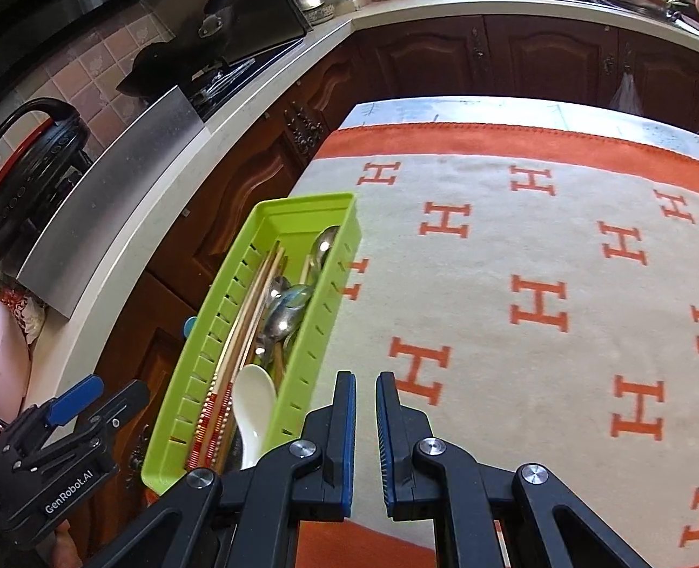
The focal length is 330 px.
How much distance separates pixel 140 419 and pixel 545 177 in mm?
575

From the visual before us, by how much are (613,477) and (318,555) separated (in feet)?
0.689

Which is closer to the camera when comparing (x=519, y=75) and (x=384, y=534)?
(x=384, y=534)

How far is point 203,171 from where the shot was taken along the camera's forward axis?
15.92 inches

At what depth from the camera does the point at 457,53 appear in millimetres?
696

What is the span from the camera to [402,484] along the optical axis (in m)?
0.068

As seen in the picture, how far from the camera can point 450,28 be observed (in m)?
0.641

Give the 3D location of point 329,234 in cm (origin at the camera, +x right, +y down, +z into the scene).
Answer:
(-1.9, -4.8, 31.8)

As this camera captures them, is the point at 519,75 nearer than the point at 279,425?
No

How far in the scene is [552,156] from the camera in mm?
308

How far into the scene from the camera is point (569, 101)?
26.29 inches

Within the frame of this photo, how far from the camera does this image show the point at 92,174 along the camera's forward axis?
30.1 cm

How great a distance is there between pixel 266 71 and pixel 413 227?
1.641ft

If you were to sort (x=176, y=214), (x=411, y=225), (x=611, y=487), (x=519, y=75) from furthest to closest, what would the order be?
(x=519, y=75), (x=176, y=214), (x=411, y=225), (x=611, y=487)

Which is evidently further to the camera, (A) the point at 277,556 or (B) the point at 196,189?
(B) the point at 196,189

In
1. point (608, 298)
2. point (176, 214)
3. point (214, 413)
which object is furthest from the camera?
point (176, 214)

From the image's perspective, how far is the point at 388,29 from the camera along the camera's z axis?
0.702 m

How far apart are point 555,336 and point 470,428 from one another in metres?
0.092

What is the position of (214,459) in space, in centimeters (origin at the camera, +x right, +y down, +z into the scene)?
(-11.6, 14.6, 23.6)

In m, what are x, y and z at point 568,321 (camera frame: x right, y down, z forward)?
(0.165, 0.026, 0.209)

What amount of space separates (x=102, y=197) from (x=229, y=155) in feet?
0.685

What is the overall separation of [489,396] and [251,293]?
0.236 meters

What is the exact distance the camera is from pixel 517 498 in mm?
58
